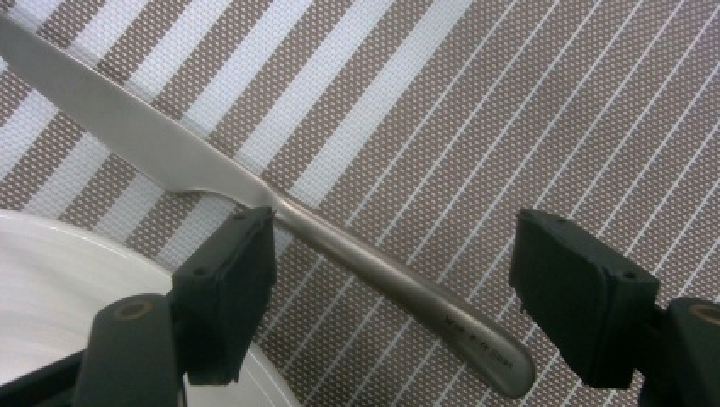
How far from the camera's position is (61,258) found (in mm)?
98

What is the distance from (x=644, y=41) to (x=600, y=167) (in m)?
0.052

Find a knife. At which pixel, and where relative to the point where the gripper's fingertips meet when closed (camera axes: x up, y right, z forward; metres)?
(281, 204), offset (0.006, -0.036, 0.016)

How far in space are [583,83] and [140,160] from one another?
16.5cm

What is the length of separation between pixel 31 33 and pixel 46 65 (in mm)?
12

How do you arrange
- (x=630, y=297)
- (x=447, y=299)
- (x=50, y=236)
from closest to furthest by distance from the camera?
(x=630, y=297) < (x=50, y=236) < (x=447, y=299)

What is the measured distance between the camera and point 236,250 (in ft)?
0.242

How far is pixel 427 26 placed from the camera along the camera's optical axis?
0.137m

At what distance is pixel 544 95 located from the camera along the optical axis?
0.455 ft

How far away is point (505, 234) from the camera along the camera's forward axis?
13.7 centimetres

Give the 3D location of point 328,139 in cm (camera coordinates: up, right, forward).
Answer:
(2.3, -1.1, 13.4)

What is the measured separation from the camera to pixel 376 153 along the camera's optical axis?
0.134 m

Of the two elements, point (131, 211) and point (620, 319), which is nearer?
point (620, 319)

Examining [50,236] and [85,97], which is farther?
[85,97]

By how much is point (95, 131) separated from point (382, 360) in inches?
5.07

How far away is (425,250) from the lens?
135 mm

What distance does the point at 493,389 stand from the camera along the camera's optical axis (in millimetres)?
128

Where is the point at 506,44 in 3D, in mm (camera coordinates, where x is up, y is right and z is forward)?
(60, 56, 138)
